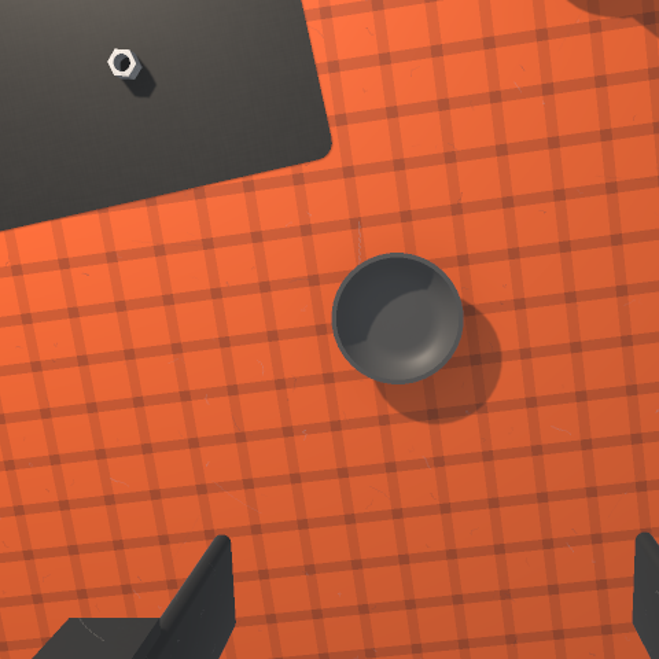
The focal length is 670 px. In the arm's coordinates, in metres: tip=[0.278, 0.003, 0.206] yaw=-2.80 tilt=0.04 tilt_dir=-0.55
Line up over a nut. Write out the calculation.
Nut: at (117, 59)
Going straight down, the gripper lands at: (443, 350)
Gap right in the picture ≈ -0.205 m
Gap up in the picture ≈ 0.188 m
Picture right, in the arm's axes = (cos(yaw), sin(yaw)) = (cos(-2.80), sin(-2.80)) = (-0.942, -0.335)
Picture up, in the arm's axes = (-sin(yaw), cos(yaw)) = (0.335, -0.942)
Move = gap right · picture right + gap up · picture up = -0.205 · (-0.942, -0.335) + 0.188 · (0.335, -0.942) = (0.256, -0.108) m
Goal = tip + move = (0.278, 0.003) + (0.256, -0.108) = (0.534, -0.105) m
Length of the move = √(0.256² + (-0.108)²) = 0.278 m
Already lined up (within 0.02 m)? 0.278 ≥ 0.02, so no
